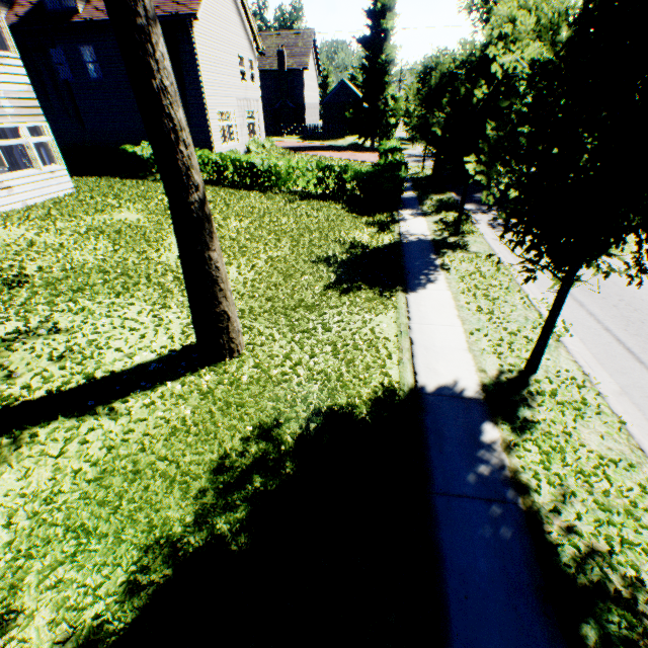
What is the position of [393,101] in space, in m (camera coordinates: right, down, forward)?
(7.55, -24.18, 35.25)

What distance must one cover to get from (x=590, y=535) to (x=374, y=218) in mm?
12936

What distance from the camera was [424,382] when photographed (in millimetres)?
5902

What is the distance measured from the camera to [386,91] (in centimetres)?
3519

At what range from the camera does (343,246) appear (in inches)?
451

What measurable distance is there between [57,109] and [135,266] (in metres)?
20.6

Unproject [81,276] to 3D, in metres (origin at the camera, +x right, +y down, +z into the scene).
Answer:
(-5.90, -1.15, 7.88)

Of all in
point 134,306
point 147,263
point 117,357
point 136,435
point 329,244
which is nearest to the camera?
point 136,435

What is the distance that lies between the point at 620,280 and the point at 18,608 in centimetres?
1352

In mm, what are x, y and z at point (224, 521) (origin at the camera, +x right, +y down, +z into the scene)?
(-1163, 2308, 3777)

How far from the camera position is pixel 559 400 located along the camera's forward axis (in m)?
5.47

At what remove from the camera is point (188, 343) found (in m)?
6.31

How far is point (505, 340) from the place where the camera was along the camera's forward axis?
6.88 m

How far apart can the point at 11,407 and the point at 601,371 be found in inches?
394

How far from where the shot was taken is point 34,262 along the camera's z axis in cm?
827

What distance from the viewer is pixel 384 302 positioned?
8281 mm

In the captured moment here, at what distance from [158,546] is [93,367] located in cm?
342

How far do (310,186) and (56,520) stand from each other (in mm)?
17240

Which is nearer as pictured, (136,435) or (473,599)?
(473,599)

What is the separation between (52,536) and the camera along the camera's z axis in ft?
11.6

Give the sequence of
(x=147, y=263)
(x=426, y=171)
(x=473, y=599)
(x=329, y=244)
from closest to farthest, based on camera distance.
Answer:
(x=473, y=599) → (x=147, y=263) → (x=329, y=244) → (x=426, y=171)

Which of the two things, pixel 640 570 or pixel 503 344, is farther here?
pixel 503 344

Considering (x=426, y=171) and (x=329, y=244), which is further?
(x=426, y=171)
